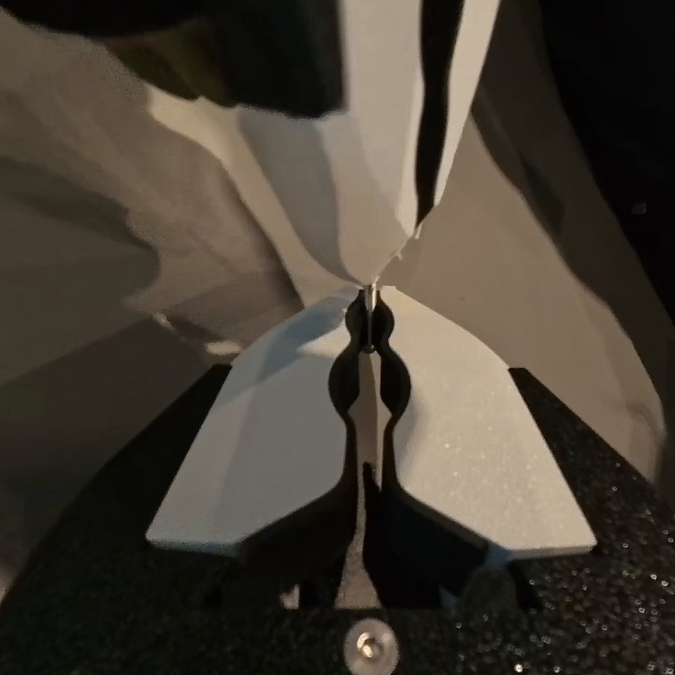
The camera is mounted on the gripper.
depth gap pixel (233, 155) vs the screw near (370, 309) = 26 millimeters
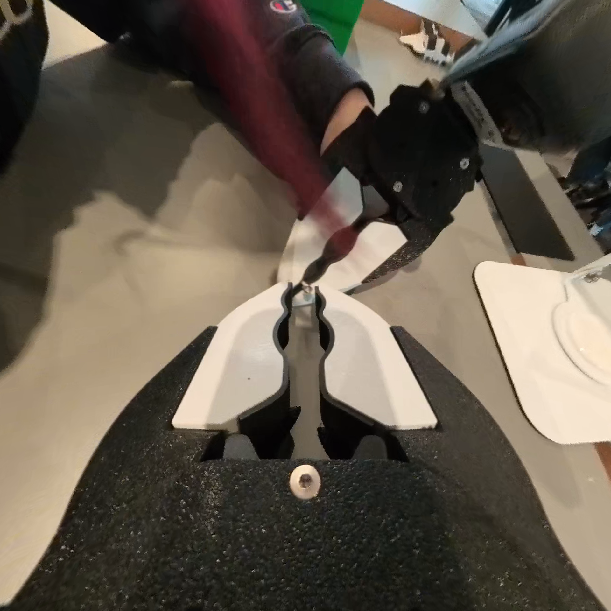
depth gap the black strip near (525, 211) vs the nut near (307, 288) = 162 millimeters
